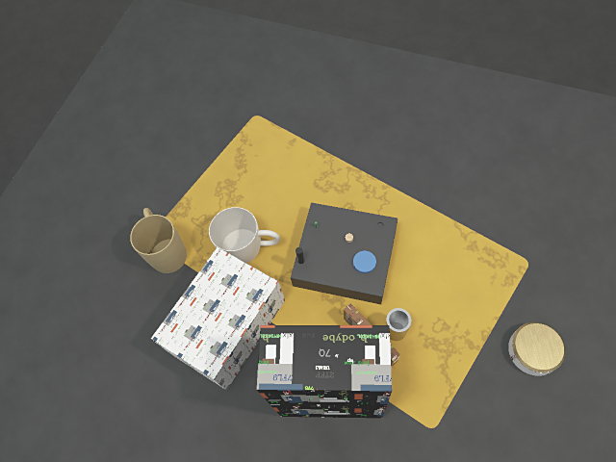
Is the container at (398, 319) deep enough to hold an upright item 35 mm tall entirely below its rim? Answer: yep
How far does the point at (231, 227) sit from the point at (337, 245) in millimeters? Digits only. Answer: 215
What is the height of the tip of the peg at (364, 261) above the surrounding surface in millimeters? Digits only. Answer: 7
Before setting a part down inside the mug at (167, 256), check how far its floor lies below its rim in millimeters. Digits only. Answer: 93
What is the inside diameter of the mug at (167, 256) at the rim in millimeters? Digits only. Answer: 75
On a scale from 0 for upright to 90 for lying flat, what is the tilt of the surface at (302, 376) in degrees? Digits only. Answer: 90
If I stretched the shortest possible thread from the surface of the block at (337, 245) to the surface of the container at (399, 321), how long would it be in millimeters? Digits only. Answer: 34
